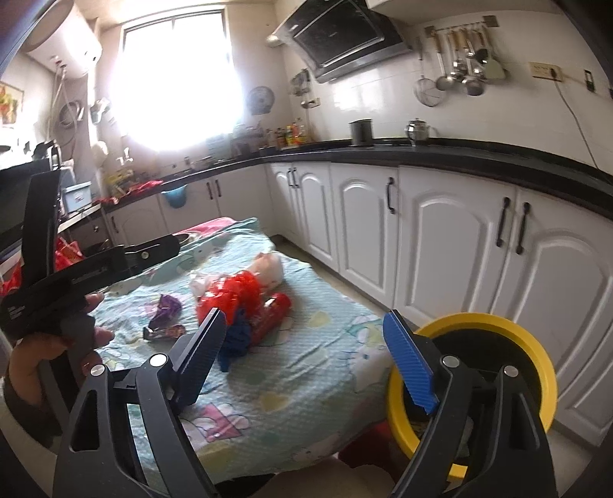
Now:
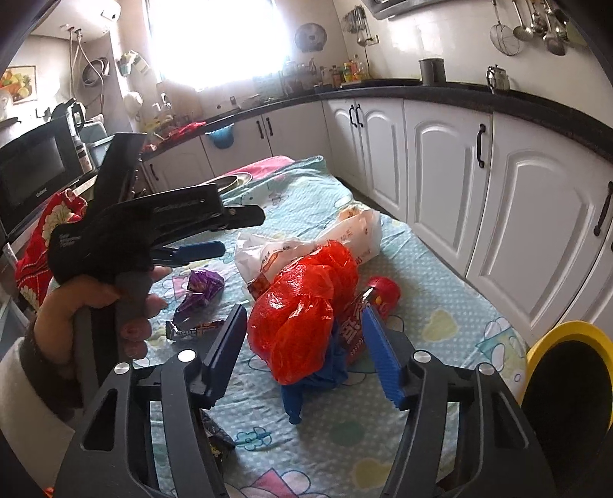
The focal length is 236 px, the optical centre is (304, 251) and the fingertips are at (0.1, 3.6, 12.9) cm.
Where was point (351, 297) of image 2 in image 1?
[255, 301]
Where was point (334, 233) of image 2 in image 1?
[249, 268]
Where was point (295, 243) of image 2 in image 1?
[226, 276]
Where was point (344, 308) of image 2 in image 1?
[251, 307]
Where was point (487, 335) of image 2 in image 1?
[354, 323]
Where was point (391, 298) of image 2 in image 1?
[283, 304]
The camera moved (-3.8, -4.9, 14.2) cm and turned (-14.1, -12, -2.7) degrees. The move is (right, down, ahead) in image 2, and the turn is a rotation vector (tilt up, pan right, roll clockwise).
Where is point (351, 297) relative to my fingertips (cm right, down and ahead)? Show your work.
Same point in image 1: (255, 301)
Lens distortion: small
With the camera's turn undone = (255, 301) rotated by (14.1, 12, 2.7) degrees = (305, 240)
Disparity in y = 240 − 297 = -57 px
Pixels from centre = 240 − 251 = -11 px
Depth = (focal length × move down − pixels from centre × move ahead) / disparity = (236 × (-4.9) − (-11) × 14.2) / (-57) = (-1156.4 − (-156.2)) / (-57) = -1000.2 / (-57) = 17.5 cm
Right of the camera = (x − centre x) × depth / focal length = (351 − 304) × 17.5 / 236 = 3.5 cm
Down from the camera = (y − centre y) × depth / focal length = (297 − 251) × 17.5 / 236 = 3.4 cm
Offset = (right, down, depth) − fingertips = (3.5, 3.4, 17.5) − (0.1, 3.6, 12.9) = (3.4, -0.2, 4.6) cm
Between the fingers? no
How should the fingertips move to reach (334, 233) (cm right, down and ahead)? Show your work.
Same point in image 1: (249, 268)
Lens distortion: too large to triangulate
Depth by eye ≈ 23.5 cm
Right of the camera = (x − centre x) × depth / focal length = (334 − 304) × 23.5 / 236 = 3.0 cm
Down from the camera = (y − centre y) × depth / focal length = (233 − 251) × 23.5 / 236 = -1.8 cm
Offset = (right, down, depth) − fingertips = (3.0, -1.8, 23.5) − (0.1, 3.6, 12.9) = (2.9, -5.4, 10.6) cm
Between the fingers? no
